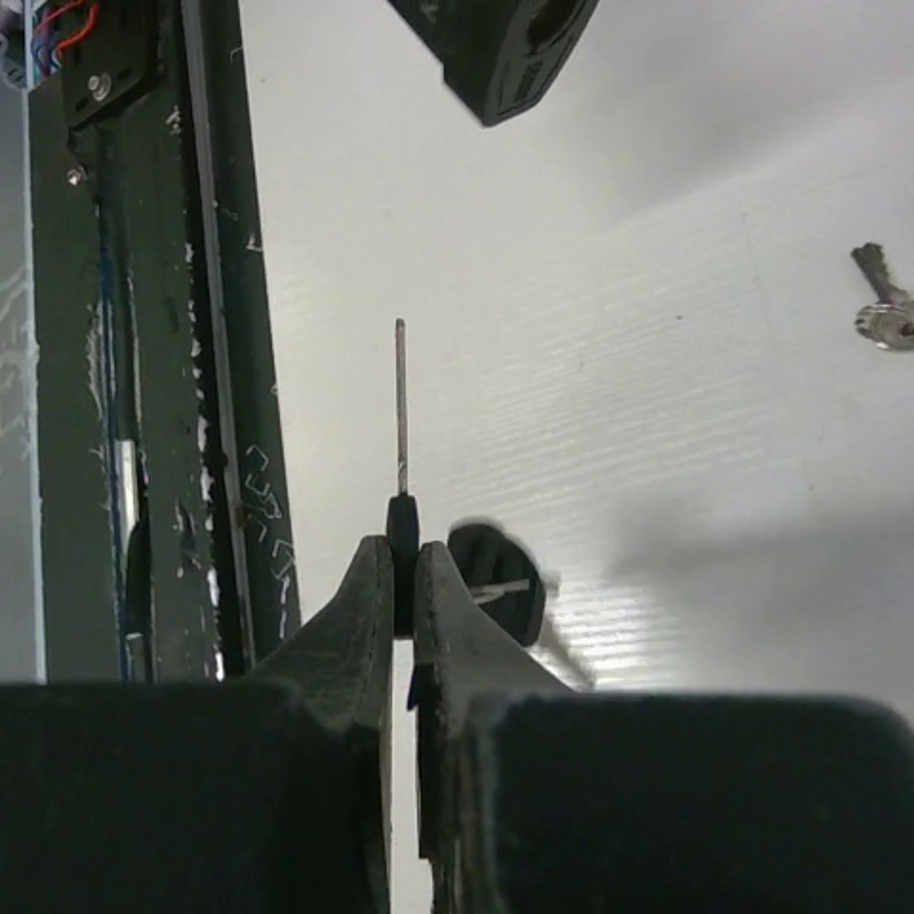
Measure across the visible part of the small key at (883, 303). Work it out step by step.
Physical span ≈ 1.6 cm
Endpoints: (856, 329), (901, 288)
Span in pixels = √((901 - 856)² + (329 - 288)²) = 61 px
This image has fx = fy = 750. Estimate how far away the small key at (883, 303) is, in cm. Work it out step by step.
Depth = focal length · physical span / span in pixels = 750 · 1.6 / 61 = 19.7 cm
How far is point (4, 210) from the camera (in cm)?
44.8
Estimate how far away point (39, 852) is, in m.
0.030
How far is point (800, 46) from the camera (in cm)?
23.1
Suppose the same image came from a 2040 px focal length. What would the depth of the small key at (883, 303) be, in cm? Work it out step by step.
Depth = focal length · physical span / span in pixels = 2040 · 1.6 / 61 = 53.5 cm
